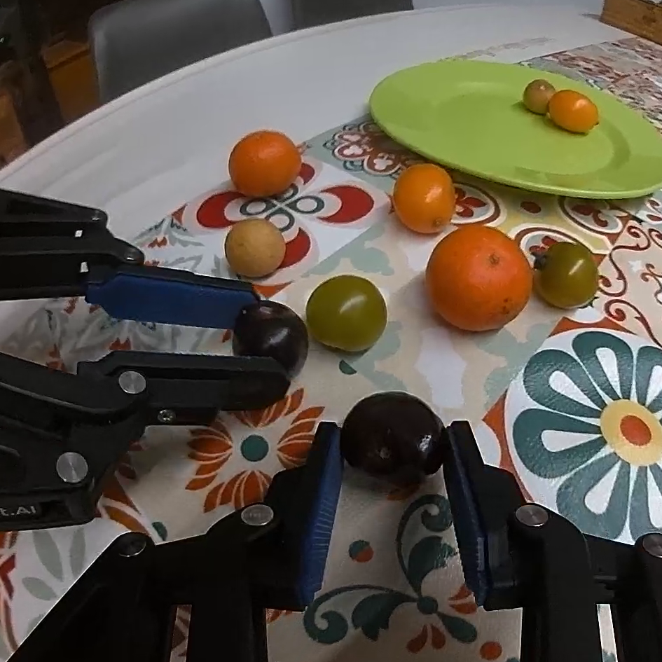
Is less or more of the green plate at (454, 111) found on the photo's right half than on its left half? -> more
To tow the green plate at (454, 111) toward the nearer side edge of the picture, do you pull it left? -> no
